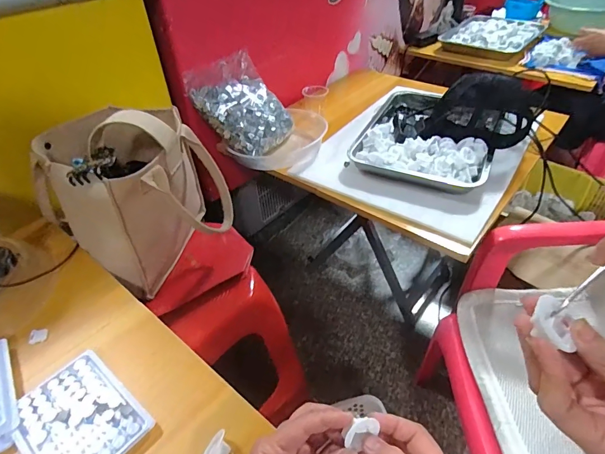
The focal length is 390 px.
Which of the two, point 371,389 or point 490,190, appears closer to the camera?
point 490,190

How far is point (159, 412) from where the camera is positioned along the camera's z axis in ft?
1.34

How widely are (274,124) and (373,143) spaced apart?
0.728ft

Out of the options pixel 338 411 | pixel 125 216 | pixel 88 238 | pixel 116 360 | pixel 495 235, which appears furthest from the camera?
pixel 495 235

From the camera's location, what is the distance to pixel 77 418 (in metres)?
0.39

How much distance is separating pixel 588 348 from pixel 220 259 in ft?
1.73

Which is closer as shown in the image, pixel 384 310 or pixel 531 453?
pixel 531 453

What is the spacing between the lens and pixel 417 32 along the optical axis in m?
1.35

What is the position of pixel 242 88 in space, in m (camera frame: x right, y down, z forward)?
(-0.131, -0.303, 0.853)

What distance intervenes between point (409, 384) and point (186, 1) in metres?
0.97

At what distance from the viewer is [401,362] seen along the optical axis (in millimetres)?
1003

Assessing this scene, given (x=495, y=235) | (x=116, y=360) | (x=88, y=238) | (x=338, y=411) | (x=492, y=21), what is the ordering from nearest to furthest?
1. (x=338, y=411)
2. (x=116, y=360)
3. (x=88, y=238)
4. (x=495, y=235)
5. (x=492, y=21)

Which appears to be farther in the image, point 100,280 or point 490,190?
point 490,190

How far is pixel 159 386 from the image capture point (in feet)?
1.41

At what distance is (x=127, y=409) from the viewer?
1.305 feet

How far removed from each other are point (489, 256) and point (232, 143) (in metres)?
0.54

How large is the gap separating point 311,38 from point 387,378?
89.2 centimetres

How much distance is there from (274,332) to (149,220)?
1.018ft

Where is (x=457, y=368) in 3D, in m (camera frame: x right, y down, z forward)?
(0.266, 0.243, 0.674)

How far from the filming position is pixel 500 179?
72.6cm

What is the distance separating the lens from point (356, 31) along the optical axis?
113.8 cm

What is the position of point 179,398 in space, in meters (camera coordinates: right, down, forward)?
(-0.132, 0.183, 0.418)

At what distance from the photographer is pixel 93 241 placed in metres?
0.56
